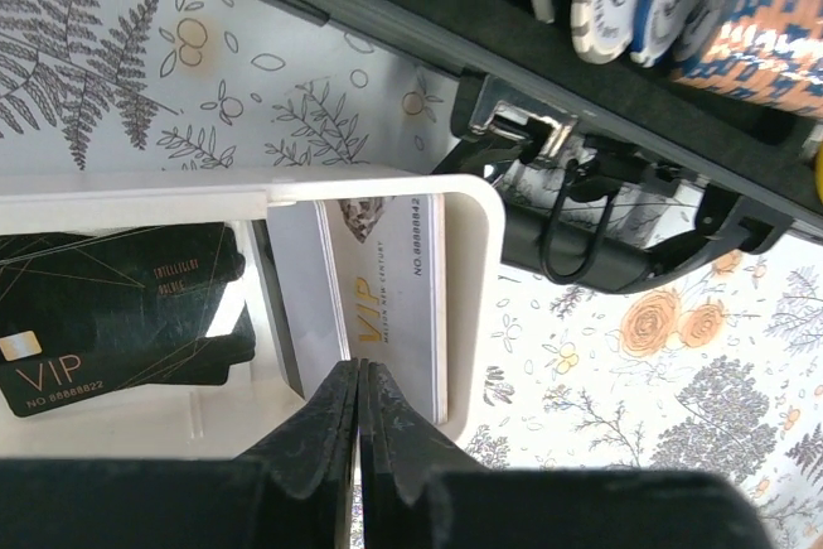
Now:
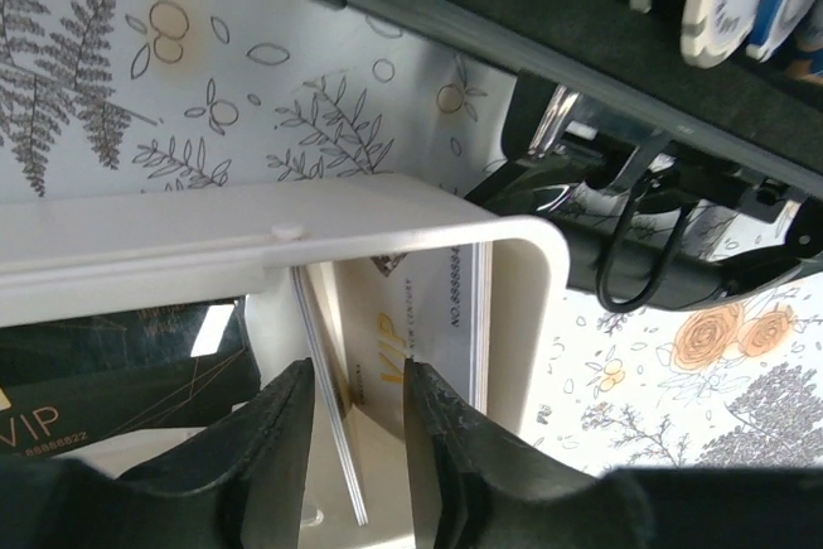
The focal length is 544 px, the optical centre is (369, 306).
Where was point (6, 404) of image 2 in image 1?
[38, 349]
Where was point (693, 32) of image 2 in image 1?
[580, 33]
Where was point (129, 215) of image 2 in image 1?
[156, 176]
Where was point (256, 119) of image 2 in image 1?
[257, 113]
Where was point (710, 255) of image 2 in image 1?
[642, 246]
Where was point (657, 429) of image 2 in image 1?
[613, 415]
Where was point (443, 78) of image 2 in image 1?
[407, 86]
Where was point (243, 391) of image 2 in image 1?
[239, 351]
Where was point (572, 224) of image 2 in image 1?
[519, 207]
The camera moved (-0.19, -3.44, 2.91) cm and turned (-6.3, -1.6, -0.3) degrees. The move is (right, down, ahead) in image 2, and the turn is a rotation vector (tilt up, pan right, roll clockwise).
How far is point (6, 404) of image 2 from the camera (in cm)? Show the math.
Match in image 1: (38, 349)
Lens distortion: small
Corrected for the turn = (38, 349) rotated by (6.3, 1.6, 0.3) degrees = (59, 287)
Shift in y = 287 - 404 = -117 px
Pixels from centre = 287 - 306 = -19 px
Depth = (focal length * move down - pixels from centre * move ahead) / shift = (544 * (-3.44) - (-19) * 2.91) / (-117) = (-1871.36 - (-55.29)) / (-117) = -1816.07 / (-117) = 15.5 cm
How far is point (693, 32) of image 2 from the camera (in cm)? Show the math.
Match in image 1: (580, 33)
Lens distortion: small
Corrected for the turn = (580, 33) rotated by (6.3, 1.6, 0.3) degrees = (614, -49)
Shift in y = -49 - 32 = -81 px
Pixels from centre = -49 - 306 = -355 px
Depth = (focal length * move down - pixels from centre * move ahead) / shift = (544 * (-3.44) - (-355) * 2.91) / (-81) = (-1871.36 - (-1033.05)) / (-81) = -838.31 / (-81) = 10.3 cm
